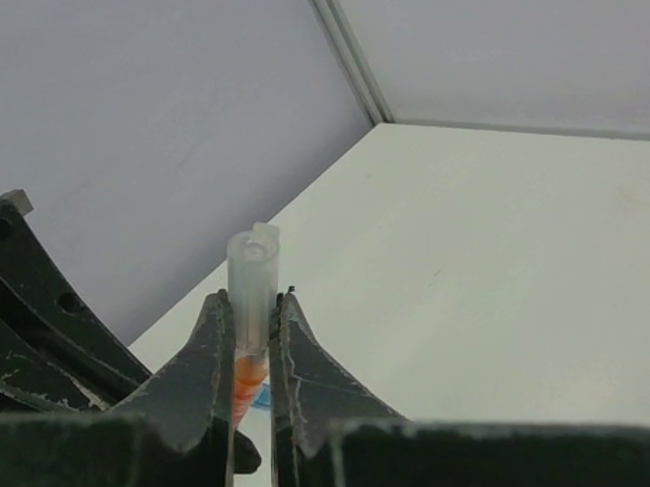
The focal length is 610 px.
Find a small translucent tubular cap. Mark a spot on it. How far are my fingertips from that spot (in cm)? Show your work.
Where the fingertips would meet: at (255, 304), depth ≈ 15.0 cm
Small translucent tubular cap: at (254, 249), depth ≈ 13.1 cm
Forward = object depth − fingertip depth = 13.1 − 15.0 = -1.9 cm
Right of the fingertips ≈ 0.0 cm
Down from the fingertips ≈ -1.4 cm
Distance = √(forward² + right² + down²) = √((-1.9)² + 0.0² + (-1.4)²) = 2.4 cm
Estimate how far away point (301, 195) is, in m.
0.908
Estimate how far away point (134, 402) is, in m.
0.082
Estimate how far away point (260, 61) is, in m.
0.879
